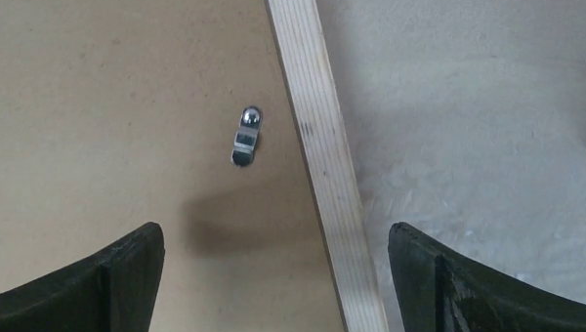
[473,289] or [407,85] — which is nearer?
[473,289]

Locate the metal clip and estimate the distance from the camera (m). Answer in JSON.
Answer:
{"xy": [246, 136], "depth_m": 0.165}

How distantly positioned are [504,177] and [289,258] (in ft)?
0.30

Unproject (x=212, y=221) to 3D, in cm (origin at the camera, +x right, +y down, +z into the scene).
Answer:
(-3.3, 2.3, 17.2)

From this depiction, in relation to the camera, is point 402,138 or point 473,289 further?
point 402,138

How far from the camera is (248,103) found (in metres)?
0.17

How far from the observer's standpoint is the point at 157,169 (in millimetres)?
170

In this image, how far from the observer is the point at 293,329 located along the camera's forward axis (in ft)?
0.57

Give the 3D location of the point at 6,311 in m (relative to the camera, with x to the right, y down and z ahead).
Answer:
(-0.049, 0.025, 0.069)

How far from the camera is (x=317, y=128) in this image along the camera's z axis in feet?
0.55

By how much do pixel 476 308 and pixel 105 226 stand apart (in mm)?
145

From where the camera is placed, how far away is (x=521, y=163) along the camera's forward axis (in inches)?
6.61

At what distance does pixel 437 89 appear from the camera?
164mm

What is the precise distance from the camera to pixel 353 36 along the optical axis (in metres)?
0.16

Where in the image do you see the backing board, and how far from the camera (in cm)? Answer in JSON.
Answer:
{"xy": [54, 93], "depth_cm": 16.6}

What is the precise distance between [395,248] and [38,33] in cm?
15.6

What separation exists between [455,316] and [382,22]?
11.0 centimetres

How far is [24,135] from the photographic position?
0.551ft
